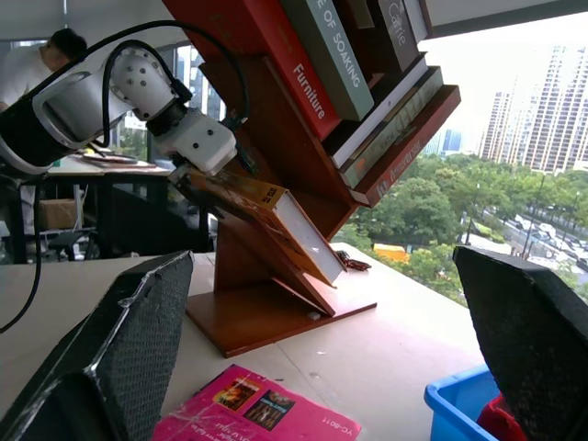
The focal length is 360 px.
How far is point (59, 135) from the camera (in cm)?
32.4
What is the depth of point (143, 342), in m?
0.069
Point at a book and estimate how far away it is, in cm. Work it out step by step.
Location: (315, 20)
Opposite edges: (313, 64), (350, 45)
Span in the image = sqrt((350 - 313)^2 + (64 - 45)^2) = 42 px
Actual span ≈ 4.2 cm
Distance = focal length * actual span / span in the image = 360 * 4.2 / 42 = 36.0 cm
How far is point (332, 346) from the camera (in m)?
0.482
